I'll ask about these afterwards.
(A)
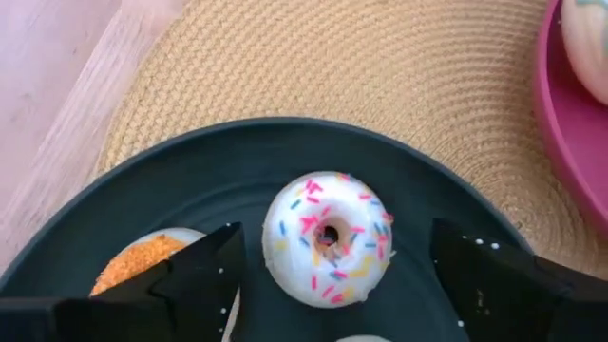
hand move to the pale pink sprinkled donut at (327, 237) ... left by 0.2 centimeters, then down by 0.7 centimeters, then forward by 0.6 centimeters
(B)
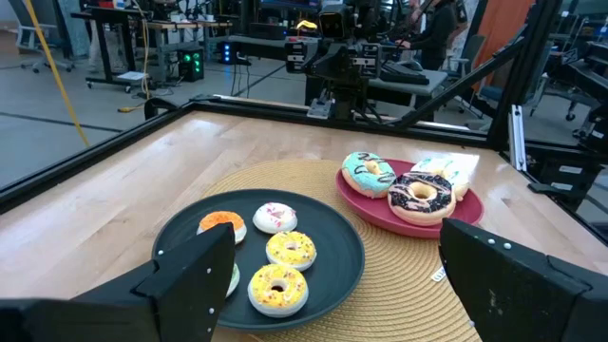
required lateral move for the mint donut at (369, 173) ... right
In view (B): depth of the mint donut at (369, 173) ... 43.2 centimeters
